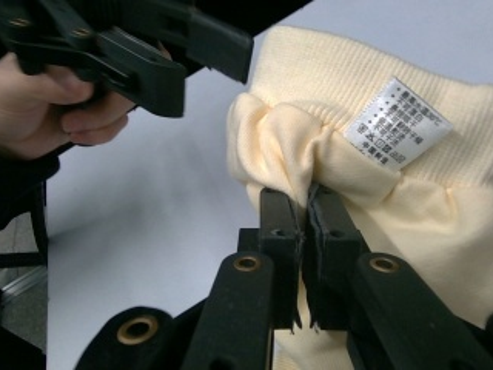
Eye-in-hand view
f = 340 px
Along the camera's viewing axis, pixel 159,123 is 399 millimeters out.
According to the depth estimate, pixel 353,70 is 87 millimeters from the camera.
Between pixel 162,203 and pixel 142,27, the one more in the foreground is pixel 142,27.
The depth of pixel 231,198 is 285 millimeters.
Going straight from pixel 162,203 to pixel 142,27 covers 164 millimeters.
